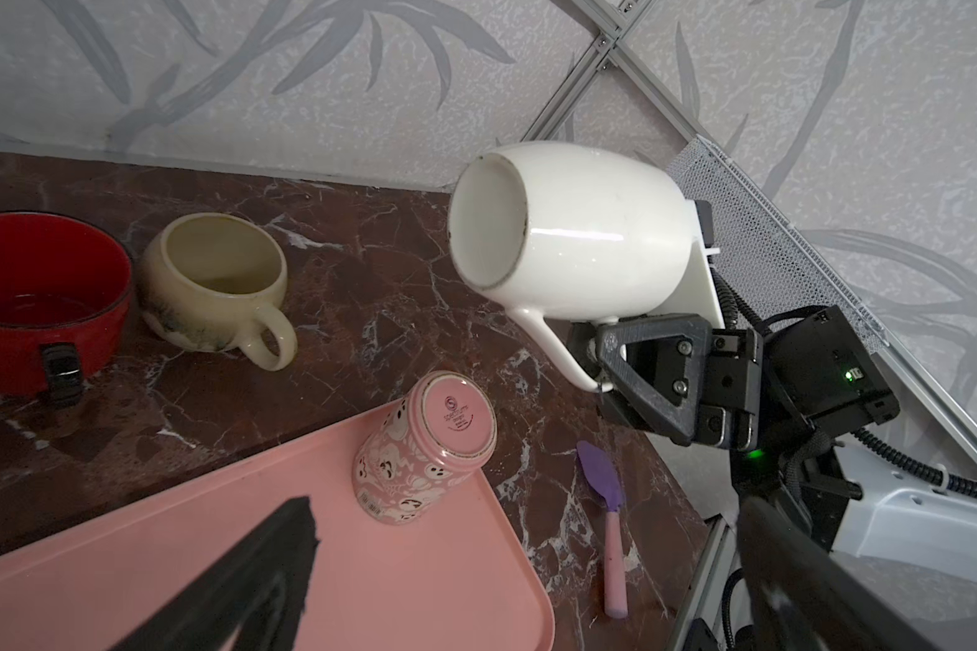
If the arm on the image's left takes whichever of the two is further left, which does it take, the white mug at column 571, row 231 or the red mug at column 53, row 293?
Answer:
The red mug
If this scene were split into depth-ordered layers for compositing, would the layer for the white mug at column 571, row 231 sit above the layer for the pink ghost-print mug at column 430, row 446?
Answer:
Yes
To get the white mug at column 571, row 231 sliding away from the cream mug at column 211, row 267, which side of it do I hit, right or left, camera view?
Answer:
Left
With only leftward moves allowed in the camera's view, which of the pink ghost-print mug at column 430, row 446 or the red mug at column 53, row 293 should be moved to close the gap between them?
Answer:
The pink ghost-print mug
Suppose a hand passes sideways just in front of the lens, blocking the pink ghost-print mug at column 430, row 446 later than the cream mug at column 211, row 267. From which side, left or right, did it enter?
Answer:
Left
